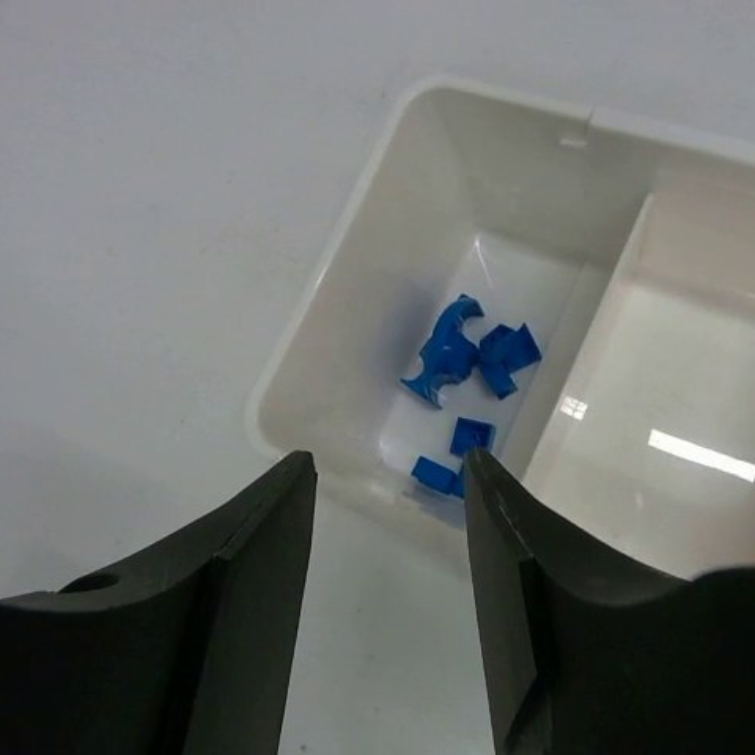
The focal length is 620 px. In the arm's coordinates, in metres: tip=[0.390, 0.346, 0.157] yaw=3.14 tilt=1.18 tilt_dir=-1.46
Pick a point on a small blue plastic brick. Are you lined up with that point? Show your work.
Small blue plastic brick: pixel (472, 433)
Spot straight below the gripper: (479, 508)
Offset right in the image ≈ -0.001 m
Offset up in the image ≈ 0.031 m
Image right, in the arm's axes = (cos(yaw), sin(yaw)) = (cos(3.14), sin(3.14)) = (-1.000, 0.002)
Image up, in the arm's axes = (-sin(yaw), cos(yaw)) = (-0.002, -1.000)
Move = offset right · image right + offset up · image up = -0.001 · (-1.000, 0.002) + 0.031 · (-0.002, -1.000) = (0.001, -0.031) m
Goal = tip + move = (0.390, 0.346) + (0.001, -0.031) = (0.391, 0.315) m
Distance to move = √(0.001² + (-0.031)²) = 0.031 m
Lined up (within 0.02 m)? 0.031 ≥ 0.02, so no
